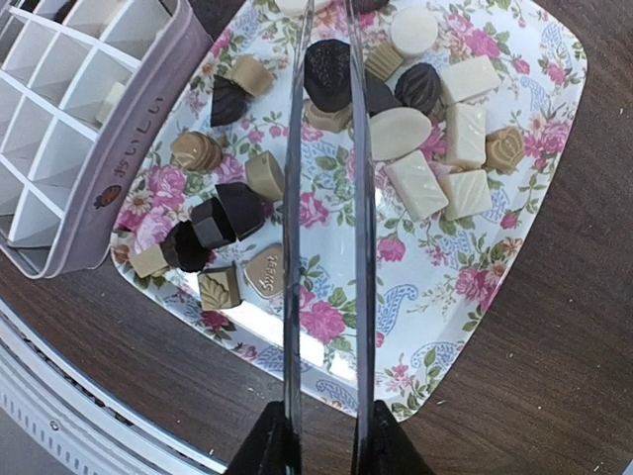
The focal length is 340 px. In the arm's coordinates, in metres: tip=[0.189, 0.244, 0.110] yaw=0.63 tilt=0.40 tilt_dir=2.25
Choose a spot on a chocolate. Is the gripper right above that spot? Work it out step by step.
Chocolate: pixel (418, 88)
Where the gripper would land: (330, 327)
Gap right in the image ≈ 0.053 m
Gap up in the image ≈ 0.132 m
Image right, in the arm's axes = (cos(yaw), sin(yaw)) = (cos(0.63), sin(0.63)) = (0.808, 0.589)
Image up, in the arm's axes = (-sin(yaw), cos(yaw)) = (-0.589, 0.808)
Move = gap right × image right + gap up × image up = 0.053 × (0.808, 0.589) + 0.132 × (-0.589, 0.808) = (-0.035, 0.138) m
Goal = tip + move = (0.189, 0.244) + (-0.035, 0.138) = (0.154, 0.382) m
Length of the move = √((-0.035)² + 0.138²) = 0.142 m
Lined up (within 0.02 m)? 0.142 ≥ 0.02, so no
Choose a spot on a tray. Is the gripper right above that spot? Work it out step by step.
Tray: pixel (442, 269)
Where the gripper would land: (330, 327)
Gap right in the image ≈ 0.067 m
Gap up in the image ≈ 0.032 m
Image right, in the arm's axes = (cos(yaw), sin(yaw)) = (cos(0.63), sin(0.63)) = (0.808, 0.589)
Image up, in the arm's axes = (-sin(yaw), cos(yaw)) = (-0.589, 0.808)
Move = gap right × image right + gap up × image up = 0.067 × (0.808, 0.589) + 0.032 × (-0.589, 0.808) = (0.035, 0.065) m
Goal = tip + move = (0.189, 0.244) + (0.035, 0.065) = (0.224, 0.309) m
Length of the move = √(0.035² + 0.065²) = 0.074 m
Lined up (within 0.02 m)? 0.074 ≥ 0.02, so no
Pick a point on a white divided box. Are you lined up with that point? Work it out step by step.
White divided box: pixel (62, 68)
Where the gripper would land: (330, 327)
Gap right in the image ≈ -0.172 m
Gap up in the image ≈ 0.168 m
Image right, in the arm's axes = (cos(yaw), sin(yaw)) = (cos(0.63), sin(0.63)) = (0.808, 0.589)
Image up, in the arm's axes = (-sin(yaw), cos(yaw)) = (-0.589, 0.808)
Move = gap right × image right + gap up × image up = -0.172 × (0.808, 0.589) + 0.168 × (-0.589, 0.808) = (-0.238, 0.034) m
Goal = tip + move = (0.189, 0.244) + (-0.238, 0.034) = (-0.049, 0.278) m
Length of the move = √((-0.238)² + 0.034²) = 0.240 m
Lined up (within 0.02 m)? 0.240 ≥ 0.02, so no
